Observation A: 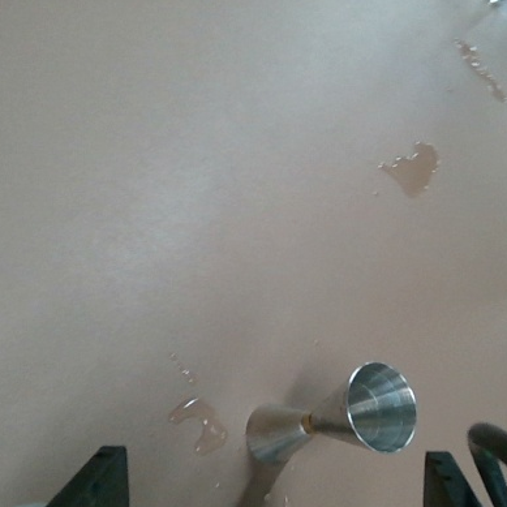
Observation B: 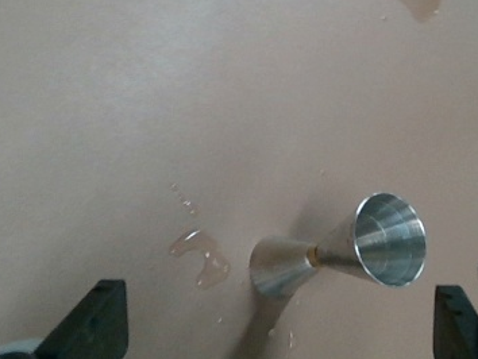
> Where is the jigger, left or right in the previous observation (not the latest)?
right
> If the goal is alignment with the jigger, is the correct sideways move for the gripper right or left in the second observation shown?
right
